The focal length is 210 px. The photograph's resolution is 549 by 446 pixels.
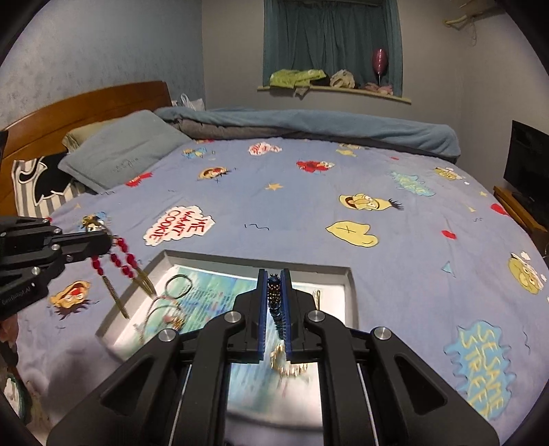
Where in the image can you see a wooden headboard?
(85,102)

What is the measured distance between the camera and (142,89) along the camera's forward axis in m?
1.15

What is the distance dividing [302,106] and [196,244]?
2055 millimetres

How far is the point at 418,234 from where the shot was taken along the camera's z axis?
347mm

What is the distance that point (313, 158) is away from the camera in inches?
30.28

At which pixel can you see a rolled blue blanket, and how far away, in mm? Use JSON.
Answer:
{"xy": [308, 126], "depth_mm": 998}

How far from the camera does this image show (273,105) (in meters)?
2.00

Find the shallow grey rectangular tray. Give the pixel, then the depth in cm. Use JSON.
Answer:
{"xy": [347, 274], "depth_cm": 25.3}

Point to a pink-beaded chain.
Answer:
(168, 302)

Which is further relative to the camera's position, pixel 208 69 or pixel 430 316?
pixel 208 69

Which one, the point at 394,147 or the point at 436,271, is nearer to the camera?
the point at 436,271

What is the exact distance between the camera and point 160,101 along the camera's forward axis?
134.1 cm

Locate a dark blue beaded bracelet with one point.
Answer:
[274,294]

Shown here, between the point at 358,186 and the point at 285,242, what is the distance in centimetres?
31.0

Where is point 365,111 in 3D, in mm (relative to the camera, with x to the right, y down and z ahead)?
(957, -1157, 1770)

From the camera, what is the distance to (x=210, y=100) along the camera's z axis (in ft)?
6.86

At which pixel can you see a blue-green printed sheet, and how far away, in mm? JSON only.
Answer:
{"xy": [213, 292], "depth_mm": 281}

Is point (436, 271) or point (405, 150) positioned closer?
point (436, 271)

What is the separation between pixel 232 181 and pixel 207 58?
221.8cm

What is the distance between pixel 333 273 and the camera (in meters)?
0.26

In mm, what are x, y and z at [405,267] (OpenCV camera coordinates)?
(212, 67, 283)

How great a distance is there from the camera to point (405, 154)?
827 mm

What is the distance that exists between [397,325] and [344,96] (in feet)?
7.14
